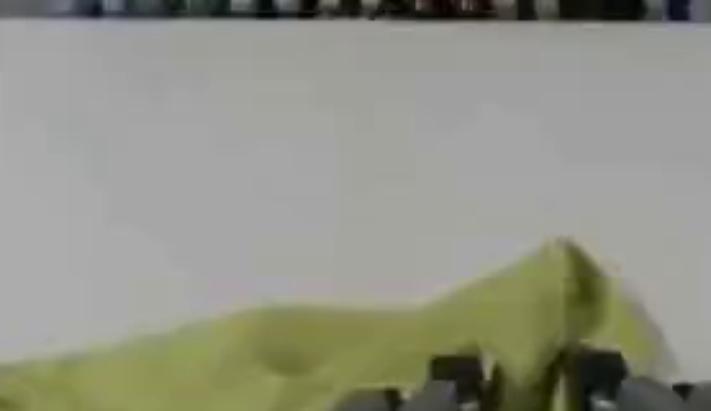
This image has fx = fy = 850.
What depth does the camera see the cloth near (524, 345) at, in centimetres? 30.0 centimetres
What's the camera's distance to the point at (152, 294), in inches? 15.3 inches
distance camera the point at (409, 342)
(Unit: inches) 12.7 inches
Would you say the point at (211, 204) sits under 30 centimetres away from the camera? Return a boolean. False
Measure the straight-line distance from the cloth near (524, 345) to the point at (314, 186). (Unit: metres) 0.189 metres
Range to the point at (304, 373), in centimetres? 32.8 centimetres
